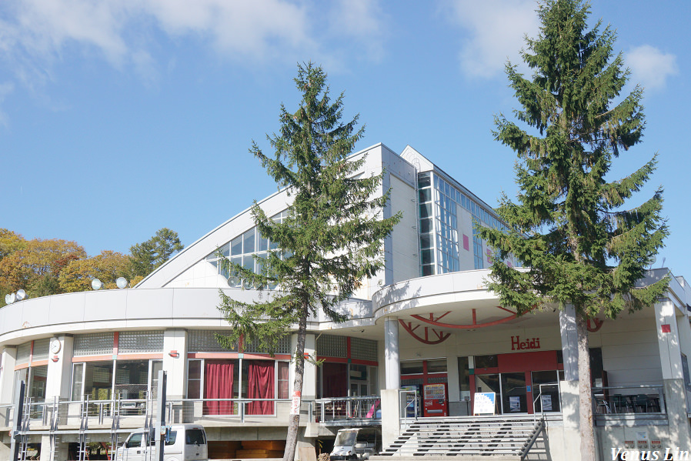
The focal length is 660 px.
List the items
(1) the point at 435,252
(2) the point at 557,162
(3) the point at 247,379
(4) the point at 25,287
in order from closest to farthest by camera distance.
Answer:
(2) the point at 557,162
(3) the point at 247,379
(1) the point at 435,252
(4) the point at 25,287

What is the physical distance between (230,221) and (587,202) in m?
22.9

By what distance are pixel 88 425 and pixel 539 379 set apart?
714 inches

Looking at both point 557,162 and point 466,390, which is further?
point 466,390

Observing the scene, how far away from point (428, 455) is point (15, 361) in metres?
20.4

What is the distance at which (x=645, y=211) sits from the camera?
17395 millimetres

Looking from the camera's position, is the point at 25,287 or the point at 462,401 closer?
the point at 462,401

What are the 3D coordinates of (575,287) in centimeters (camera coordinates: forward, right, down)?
(1646, 574, 142)

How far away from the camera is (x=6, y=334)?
2849 cm

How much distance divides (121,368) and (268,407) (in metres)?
6.14

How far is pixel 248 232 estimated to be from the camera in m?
36.1

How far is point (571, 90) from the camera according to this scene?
18096mm

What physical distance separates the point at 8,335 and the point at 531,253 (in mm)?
22801

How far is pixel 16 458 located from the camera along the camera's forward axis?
1841cm

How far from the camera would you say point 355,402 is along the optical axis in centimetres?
2721

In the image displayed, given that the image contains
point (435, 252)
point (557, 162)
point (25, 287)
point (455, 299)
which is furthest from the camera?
point (25, 287)

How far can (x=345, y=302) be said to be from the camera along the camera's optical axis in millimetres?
27750

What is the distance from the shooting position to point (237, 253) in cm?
3609

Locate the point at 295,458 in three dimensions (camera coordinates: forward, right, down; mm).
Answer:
(24329, -1874, 8465)

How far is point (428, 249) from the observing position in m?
36.9

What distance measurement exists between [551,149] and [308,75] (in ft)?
33.3

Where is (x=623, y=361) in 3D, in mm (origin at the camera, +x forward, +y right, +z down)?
(25531, 10743, 5056)

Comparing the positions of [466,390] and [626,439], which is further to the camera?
[466,390]
